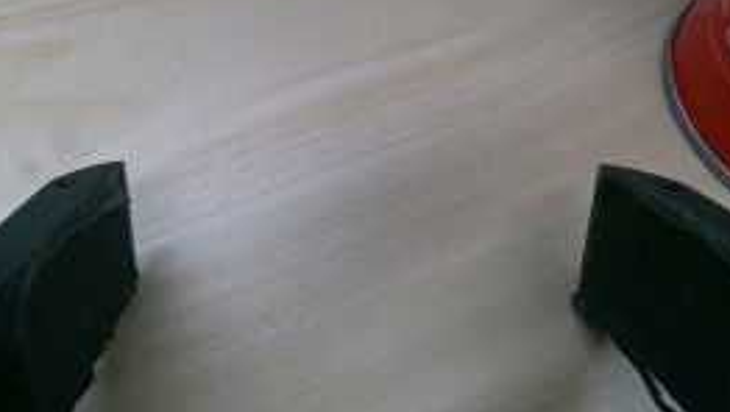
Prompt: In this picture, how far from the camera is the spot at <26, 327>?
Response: The depth is 6 cm.

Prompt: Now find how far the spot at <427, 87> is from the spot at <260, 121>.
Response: Roughly 3 cm in a straight line.

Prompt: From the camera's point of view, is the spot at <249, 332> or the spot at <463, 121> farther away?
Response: The spot at <463, 121> is more distant.

